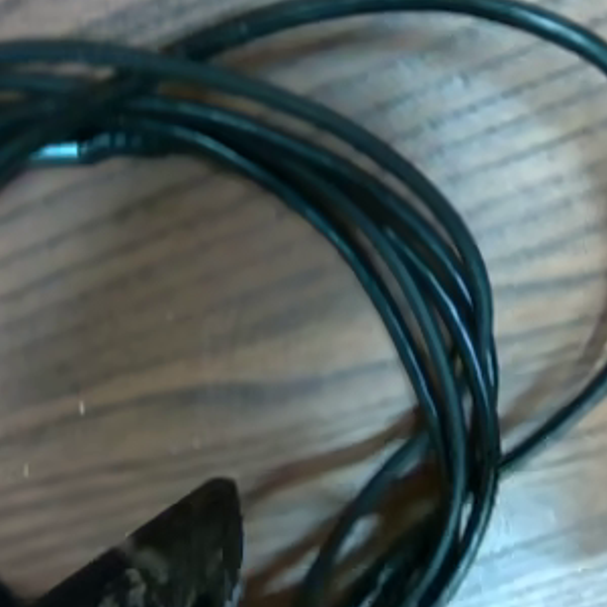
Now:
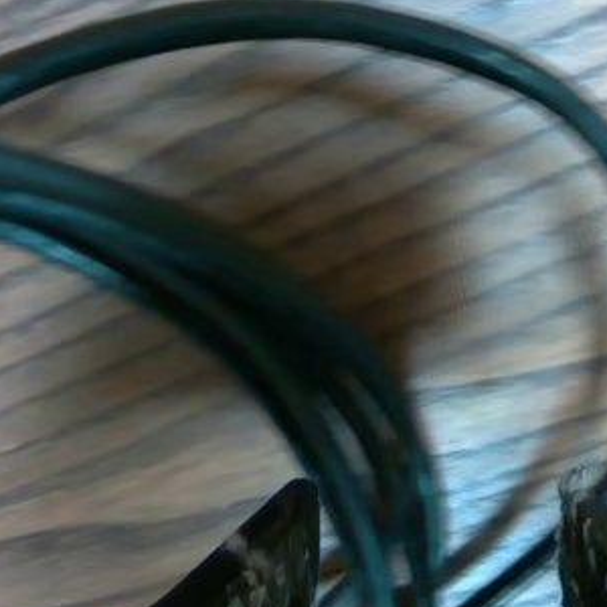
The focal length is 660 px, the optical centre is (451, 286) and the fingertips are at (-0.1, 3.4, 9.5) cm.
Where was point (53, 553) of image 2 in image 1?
[197, 404]
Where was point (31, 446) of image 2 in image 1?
[188, 318]
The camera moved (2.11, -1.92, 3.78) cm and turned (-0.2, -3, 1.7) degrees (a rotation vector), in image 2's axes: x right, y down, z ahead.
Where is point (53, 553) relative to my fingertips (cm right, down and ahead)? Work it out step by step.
In image 1: (197, 404)
Lens distortion: small
Corrected for the turn = (197, 404) rotated by (0.2, 3, -1.7) degrees = (240, 406)
Disparity in x = 240 - 53 = 187 px
Pixels from centre = 240 - 451 = -211 px
Depth = (focal length · move right - pixels from centre · move ahead) / disparity = (660 · 2.11 - (-211) · 3.78) / 187 = (1392.6 - (-797.58)) / 187 = 2190.18 / 187 = 11.7 cm
Right of the camera = (x - centre x) · depth / focal length = (53 - 451) · 11.7 / 660 = -7.1 cm
Down from the camera = (y - centre y) · depth / focal length = (553 - 286) · 11.7 / 660 = 4.7 cm
From the fingertips = (right, down, depth) - fingertips = (-7.1, 4.7, 11.7) - (-0.1, 3.4, 9.5) = (-7.0, 1.3, 2.2) cm
Between the fingers? no
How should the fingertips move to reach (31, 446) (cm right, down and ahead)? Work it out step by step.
In image 1: (188, 318)
Lens distortion: small
Corrected for the turn = (188, 318) rotated by (0.2, 3, -1.7) degrees = (228, 322)
Disparity in x = 228 - 31 = 197 px
Pixels from centre = 228 - 451 = -223 px
Depth = (focal length · move right - pixels from centre · move ahead) / disparity = (660 · 2.11 - (-223) · 3.78) / 197 = (1392.6 - (-842.94)) / 197 = 2235.54 / 197 = 11.3 cm
Right of the camera = (x - centre x) · depth / focal length = (31 - 451) · 11.3 / 660 = -7.2 cm
Down from the camera = (y - centre y) · depth / focal length = (446 - 286) · 11.3 / 660 = 2.7 cm
From the fingertips = (right, down, depth) - fingertips = (-7.2, 2.7, 11.3) - (-0.1, 3.4, 9.5) = (-7.1, -0.7, 1.8) cm
Between the fingers? no
